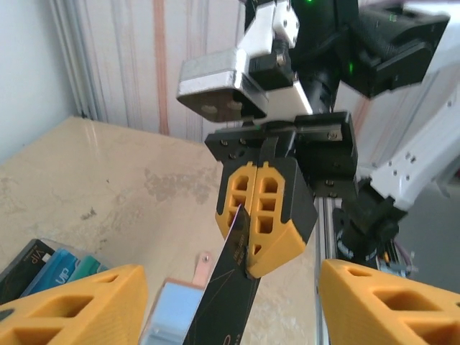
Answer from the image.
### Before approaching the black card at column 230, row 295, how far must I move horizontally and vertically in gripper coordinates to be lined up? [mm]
The gripper should go 1 mm right and 50 mm down.

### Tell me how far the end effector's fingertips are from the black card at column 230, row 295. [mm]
Looks like 60 mm.

